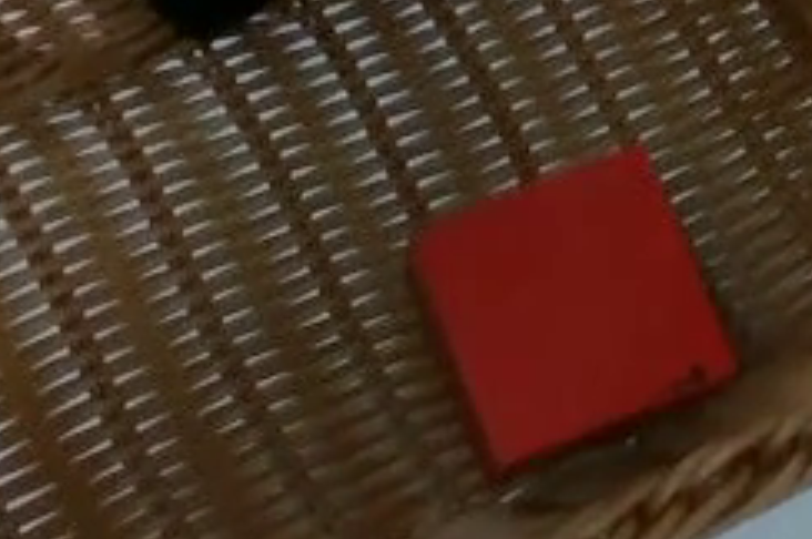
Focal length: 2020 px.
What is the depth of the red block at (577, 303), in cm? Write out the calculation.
Physical size ≈ 6.5 cm
Endpoints: (451, 353), (693, 259)
Size in the image = sqrt((693 - 451)^2 + (353 - 259)^2) = 260 px
Depth = focal length * physical size / size in the image = 2020 * 6.5 / 260 = 50.5 cm
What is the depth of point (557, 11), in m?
0.591
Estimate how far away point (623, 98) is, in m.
0.581
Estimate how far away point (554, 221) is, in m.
0.513
